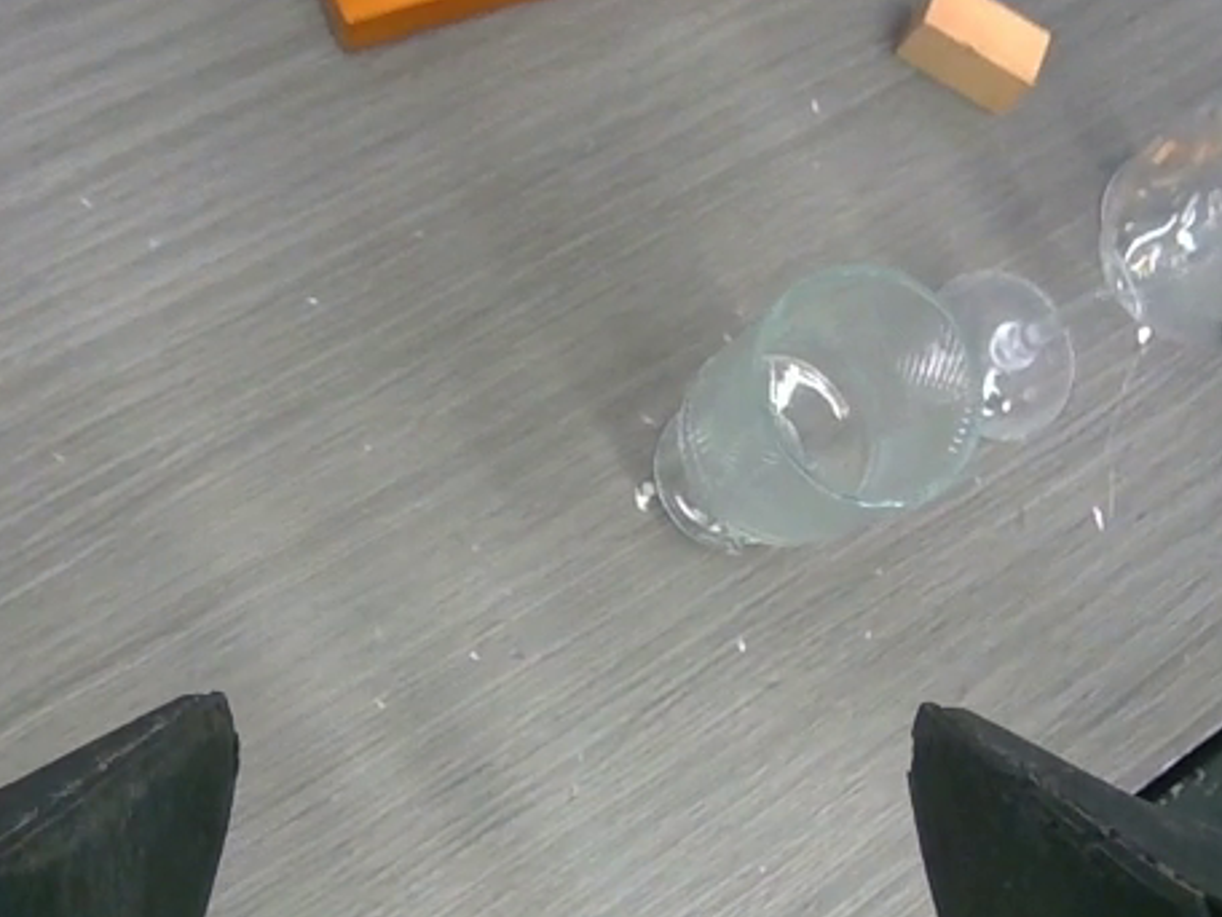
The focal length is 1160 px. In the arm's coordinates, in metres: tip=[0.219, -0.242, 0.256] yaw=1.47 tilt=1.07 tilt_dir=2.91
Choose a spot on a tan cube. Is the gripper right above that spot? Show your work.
Tan cube: at (971, 44)
Going straight down, the gripper lands at: (404, 773)
Error right in the image ~ 0.200 m
Error up in the image ~ 0.275 m
Image right, in the arm's axes = (cos(yaw), sin(yaw)) = (cos(1.47), sin(1.47)) = (0.101, 0.995)
Image up, in the arm's axes = (-sin(yaw), cos(yaw)) = (-0.995, 0.101)
Move = error right * image right + error up * image up = 0.200 * (0.101, 0.995) + 0.275 * (-0.995, 0.101) = (-0.253, 0.227) m
Goal = tip + move = (0.219, -0.242) + (-0.253, 0.227) = (-0.034, -0.015) m
Distance to move = sqrt((-0.253)**2 + 0.227**2) = 0.340 m
Lined up (within 0.02 m)? 0.340 >= 0.02, so no
